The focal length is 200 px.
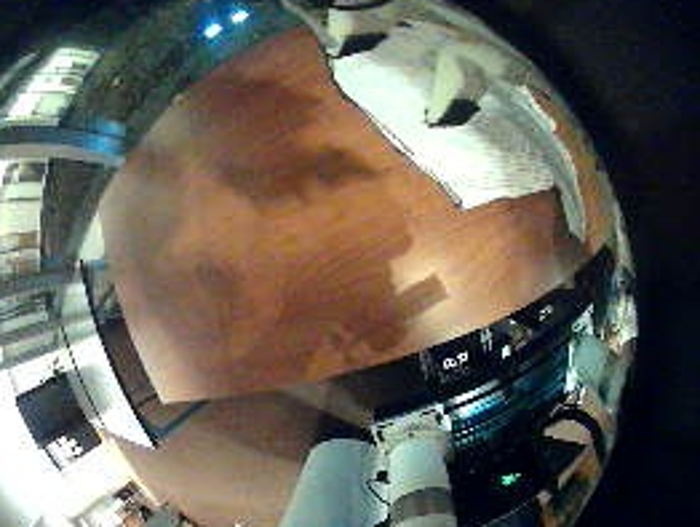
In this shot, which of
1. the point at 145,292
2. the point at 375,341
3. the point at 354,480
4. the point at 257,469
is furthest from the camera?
the point at 257,469

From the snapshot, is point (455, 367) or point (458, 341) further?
point (458, 341)

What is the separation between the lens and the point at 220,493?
2.957 ft

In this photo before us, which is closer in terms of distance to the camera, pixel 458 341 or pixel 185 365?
pixel 185 365

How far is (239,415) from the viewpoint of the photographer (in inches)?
37.85

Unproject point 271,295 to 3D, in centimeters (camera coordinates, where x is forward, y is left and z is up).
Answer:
(25.3, 10.5, -4.1)

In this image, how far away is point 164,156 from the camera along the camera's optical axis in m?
0.276

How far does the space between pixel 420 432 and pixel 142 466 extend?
4.609 m

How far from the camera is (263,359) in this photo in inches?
9.88

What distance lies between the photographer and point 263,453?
944 mm

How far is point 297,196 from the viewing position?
0.257m

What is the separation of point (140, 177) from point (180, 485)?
3.691m

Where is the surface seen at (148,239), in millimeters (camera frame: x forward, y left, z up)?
(271, 384, 78)

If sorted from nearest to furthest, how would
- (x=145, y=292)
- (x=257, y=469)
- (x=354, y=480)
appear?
1. (x=145, y=292)
2. (x=354, y=480)
3. (x=257, y=469)

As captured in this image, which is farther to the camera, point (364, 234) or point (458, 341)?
point (458, 341)

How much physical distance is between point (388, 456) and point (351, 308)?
0.296m

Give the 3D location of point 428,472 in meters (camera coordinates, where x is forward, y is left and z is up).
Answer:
(0.187, -0.143, -0.270)

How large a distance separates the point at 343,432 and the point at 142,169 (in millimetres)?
1483

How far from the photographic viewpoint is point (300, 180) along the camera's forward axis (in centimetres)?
25.7

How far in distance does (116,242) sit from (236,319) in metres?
0.428

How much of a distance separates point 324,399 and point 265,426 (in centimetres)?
51.2

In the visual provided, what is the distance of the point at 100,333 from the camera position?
1.019 ft

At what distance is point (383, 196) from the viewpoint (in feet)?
0.824
